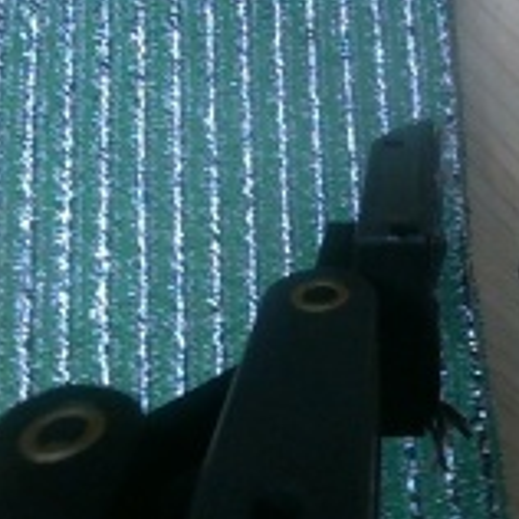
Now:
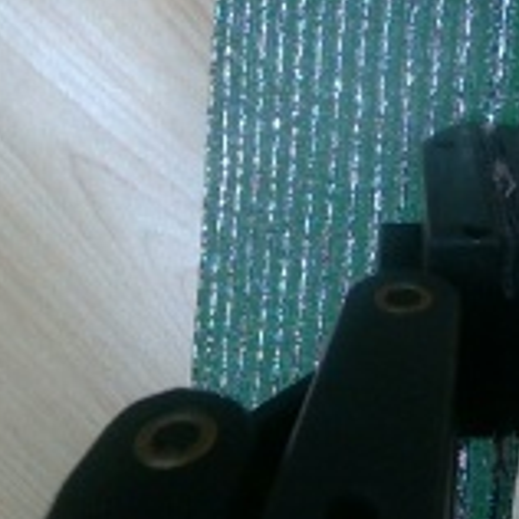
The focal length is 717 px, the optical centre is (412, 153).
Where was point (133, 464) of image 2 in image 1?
on the gripper
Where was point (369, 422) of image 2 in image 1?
on the gripper
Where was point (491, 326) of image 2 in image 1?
on the gripper
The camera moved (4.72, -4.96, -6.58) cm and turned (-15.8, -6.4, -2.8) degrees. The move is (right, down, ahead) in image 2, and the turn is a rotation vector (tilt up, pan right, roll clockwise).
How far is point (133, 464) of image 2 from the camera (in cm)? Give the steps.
In image 1: it moves with the camera, so can't triangulate
Estimated depth ≈ 5.4 cm
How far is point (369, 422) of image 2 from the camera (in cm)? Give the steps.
In image 1: it moves with the camera, so can't triangulate
Estimated depth ≈ 5.7 cm
